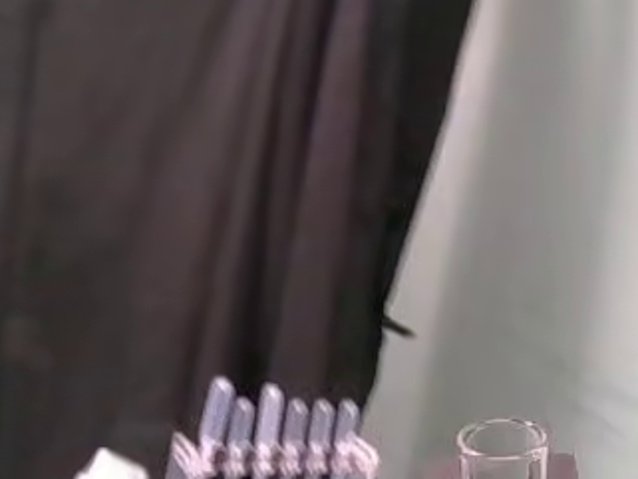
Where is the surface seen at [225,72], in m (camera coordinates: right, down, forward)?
(-0.143, -0.263, 1.260)

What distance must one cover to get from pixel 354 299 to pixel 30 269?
486 mm

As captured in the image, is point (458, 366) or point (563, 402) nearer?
point (563, 402)

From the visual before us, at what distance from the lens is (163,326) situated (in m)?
1.261

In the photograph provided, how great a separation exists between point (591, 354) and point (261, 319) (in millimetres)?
512

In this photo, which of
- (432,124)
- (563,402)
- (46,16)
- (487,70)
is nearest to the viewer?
(563,402)

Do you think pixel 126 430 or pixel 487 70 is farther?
pixel 487 70

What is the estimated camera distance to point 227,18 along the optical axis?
126.1 cm

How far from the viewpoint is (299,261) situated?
4.073ft

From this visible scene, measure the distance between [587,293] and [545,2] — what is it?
21.47 inches

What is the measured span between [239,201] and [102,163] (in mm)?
214

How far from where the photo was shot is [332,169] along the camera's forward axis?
1226 millimetres

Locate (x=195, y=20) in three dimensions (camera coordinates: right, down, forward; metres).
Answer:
(-0.190, -0.344, 1.264)

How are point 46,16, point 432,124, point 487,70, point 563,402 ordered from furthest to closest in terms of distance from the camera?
point 487,70 > point 432,124 > point 46,16 > point 563,402

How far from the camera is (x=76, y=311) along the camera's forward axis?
1.280 meters

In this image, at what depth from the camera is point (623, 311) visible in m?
1.012

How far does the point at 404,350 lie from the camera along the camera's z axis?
1599mm

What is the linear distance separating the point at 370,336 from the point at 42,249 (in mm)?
516

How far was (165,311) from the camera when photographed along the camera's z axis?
4.147ft

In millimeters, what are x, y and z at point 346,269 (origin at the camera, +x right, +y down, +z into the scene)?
(47, 47, 1254)

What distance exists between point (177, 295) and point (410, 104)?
1.578 feet

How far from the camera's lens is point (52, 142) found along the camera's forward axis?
124.1cm
